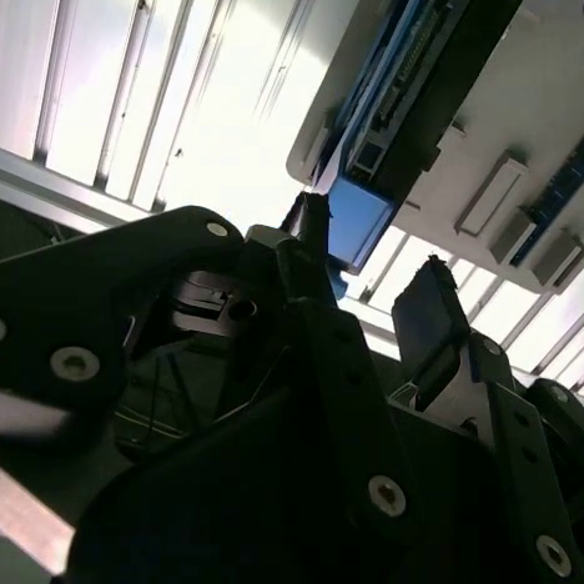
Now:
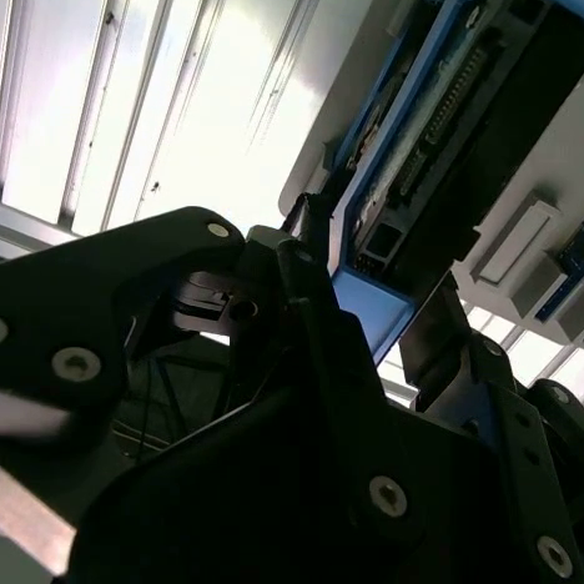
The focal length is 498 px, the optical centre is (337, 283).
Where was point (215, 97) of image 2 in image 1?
[231, 73]
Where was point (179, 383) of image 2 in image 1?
[185, 370]
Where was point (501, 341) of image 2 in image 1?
[483, 291]
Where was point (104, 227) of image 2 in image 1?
[133, 189]
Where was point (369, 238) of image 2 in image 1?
[359, 154]
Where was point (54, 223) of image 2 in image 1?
[90, 186]
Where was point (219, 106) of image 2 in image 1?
[234, 80]
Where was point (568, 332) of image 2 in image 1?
[539, 277]
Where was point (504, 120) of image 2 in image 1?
[453, 61]
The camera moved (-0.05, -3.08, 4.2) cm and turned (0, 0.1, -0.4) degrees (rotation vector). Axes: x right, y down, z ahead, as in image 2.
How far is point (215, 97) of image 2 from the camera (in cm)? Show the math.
Same point in image 1: (231, 73)
Lens distortion: small
Without the rotation = (231, 73) rotated by (0, -0.1, 0.4) degrees = (232, 72)
Disparity in y = 72 - 97 = -25 px
Pixels from centre = 72 - 283 = -211 px
Depth = (focal length × move down - pixels from centre × move ahead) / disparity = (498 × (-3.08) - (-211) × 4.2) / (-25) = (-1533.84 - (-886.2)) / (-25) = -647.64 / (-25) = 25.9 cm
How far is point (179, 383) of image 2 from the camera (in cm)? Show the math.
Same point in image 1: (185, 370)
Lens distortion: small
Without the rotation = (185, 370) rotated by (0, -0.1, 0.4) degrees = (183, 369)
Disparity in y = 369 - 383 = -14 px
Pixels from centre = 369 - 283 = 86 px
Depth = (focal length × move down - pixels from centre × move ahead) / disparity = (498 × (-3.08) - 86 × 4.2) / (-14) = (-1533.84 - 361.2) / (-14) = -1895.04 / (-14) = 135.4 cm
